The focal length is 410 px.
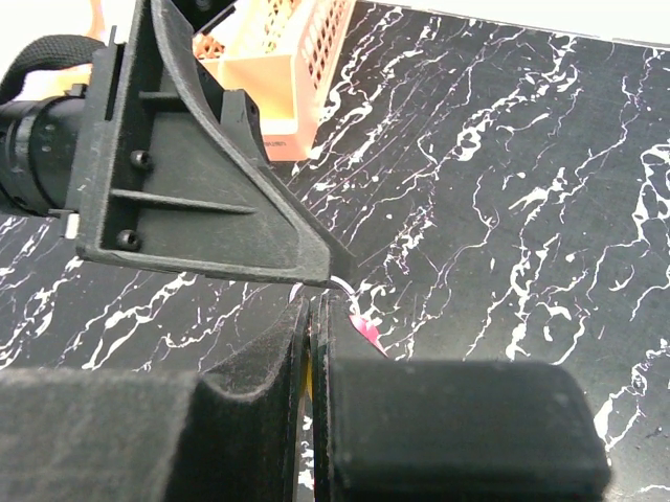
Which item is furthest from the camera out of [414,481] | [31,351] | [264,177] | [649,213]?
[31,351]

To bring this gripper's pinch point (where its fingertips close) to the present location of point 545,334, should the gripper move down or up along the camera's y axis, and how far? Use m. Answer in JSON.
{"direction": "down", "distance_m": 0.042}

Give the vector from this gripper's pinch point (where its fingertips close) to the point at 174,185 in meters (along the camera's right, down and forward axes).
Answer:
(-0.052, -0.042, 0.003)

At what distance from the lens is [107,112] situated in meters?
0.15

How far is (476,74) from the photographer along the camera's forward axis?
0.45 metres

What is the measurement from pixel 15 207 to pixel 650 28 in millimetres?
555

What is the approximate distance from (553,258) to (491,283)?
5.3 cm

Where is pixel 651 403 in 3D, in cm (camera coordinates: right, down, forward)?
(20.8, 9.8, 26.8)

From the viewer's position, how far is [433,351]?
1.046 feet

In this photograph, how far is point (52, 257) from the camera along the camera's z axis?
476 mm

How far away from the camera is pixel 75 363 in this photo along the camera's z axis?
0.40 meters

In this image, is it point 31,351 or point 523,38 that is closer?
point 31,351

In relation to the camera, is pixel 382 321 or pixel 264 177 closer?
pixel 264 177

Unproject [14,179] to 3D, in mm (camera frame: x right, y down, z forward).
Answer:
(-140, -33, 177)

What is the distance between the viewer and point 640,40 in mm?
414

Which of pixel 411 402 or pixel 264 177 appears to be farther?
pixel 264 177

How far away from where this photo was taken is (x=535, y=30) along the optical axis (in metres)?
0.46

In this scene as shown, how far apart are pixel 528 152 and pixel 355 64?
0.24m

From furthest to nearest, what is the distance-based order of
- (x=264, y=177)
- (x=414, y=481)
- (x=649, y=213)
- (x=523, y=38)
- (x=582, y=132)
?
(x=523, y=38)
(x=582, y=132)
(x=649, y=213)
(x=264, y=177)
(x=414, y=481)

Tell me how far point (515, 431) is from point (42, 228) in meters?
0.61

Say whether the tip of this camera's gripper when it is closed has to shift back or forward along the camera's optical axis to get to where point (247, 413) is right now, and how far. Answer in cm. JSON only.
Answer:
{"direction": "back", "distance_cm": 10.4}

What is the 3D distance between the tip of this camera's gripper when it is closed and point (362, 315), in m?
0.20

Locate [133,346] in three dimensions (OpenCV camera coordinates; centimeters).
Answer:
(-19.3, 8.8, 39.0)

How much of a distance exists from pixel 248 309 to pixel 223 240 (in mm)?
242

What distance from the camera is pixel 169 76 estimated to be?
156 millimetres

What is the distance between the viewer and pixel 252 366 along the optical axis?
0.265 ft

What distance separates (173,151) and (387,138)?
316mm
